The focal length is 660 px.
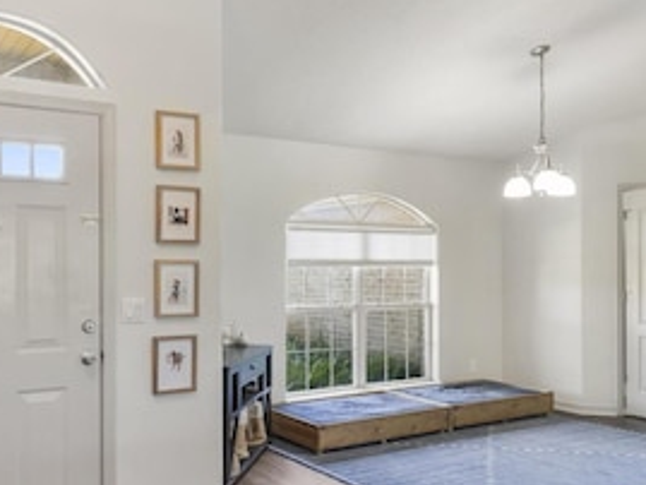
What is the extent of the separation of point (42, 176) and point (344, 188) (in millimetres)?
3605

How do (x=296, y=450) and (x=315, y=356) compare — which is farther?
(x=315, y=356)

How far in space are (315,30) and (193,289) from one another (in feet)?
5.89

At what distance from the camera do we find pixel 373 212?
6.36m

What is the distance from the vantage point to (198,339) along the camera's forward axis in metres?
3.16

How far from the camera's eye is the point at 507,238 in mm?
7215

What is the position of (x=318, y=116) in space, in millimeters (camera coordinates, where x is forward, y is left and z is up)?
(5215, 84, 975)

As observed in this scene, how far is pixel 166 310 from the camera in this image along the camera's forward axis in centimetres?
304

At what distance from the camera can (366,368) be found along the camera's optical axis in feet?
20.4

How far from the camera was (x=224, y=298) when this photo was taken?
5.22 m

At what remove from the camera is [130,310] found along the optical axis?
2.93 meters

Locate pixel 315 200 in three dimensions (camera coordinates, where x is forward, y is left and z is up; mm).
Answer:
(5828, 113, 362)

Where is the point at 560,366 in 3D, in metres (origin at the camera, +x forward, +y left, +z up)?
(6.67, -2.11, -1.16)

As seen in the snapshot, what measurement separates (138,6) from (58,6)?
383mm

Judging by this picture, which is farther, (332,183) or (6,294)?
(332,183)

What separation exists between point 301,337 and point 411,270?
143 centimetres

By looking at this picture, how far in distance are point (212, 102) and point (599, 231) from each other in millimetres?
4494

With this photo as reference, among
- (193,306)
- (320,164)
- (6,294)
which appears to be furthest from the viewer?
(320,164)

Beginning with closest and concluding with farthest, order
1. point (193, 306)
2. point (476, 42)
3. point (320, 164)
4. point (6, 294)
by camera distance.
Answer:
point (6, 294) → point (193, 306) → point (476, 42) → point (320, 164)

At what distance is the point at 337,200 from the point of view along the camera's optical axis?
6074mm

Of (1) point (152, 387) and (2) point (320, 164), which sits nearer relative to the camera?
(1) point (152, 387)

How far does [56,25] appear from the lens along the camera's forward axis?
8.99 ft

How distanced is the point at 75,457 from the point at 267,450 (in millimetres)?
2255
